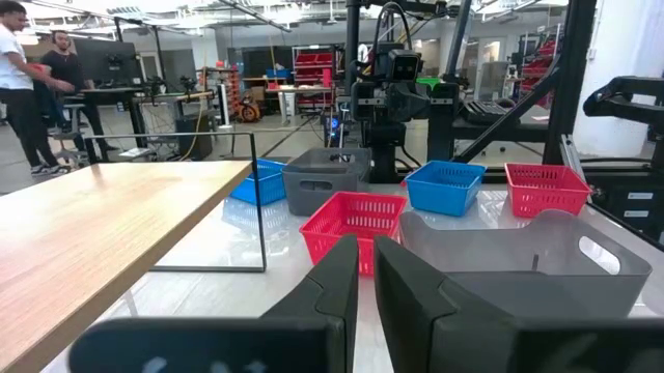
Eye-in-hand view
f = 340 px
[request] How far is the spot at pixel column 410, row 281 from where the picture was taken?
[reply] 7 cm
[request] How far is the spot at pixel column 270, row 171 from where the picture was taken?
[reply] 72 cm
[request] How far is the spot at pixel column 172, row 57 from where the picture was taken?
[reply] 366 cm
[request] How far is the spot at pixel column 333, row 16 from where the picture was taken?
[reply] 365 cm
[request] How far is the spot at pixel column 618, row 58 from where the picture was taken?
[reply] 238 cm
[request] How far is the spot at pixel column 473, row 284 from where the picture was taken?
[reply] 31 cm
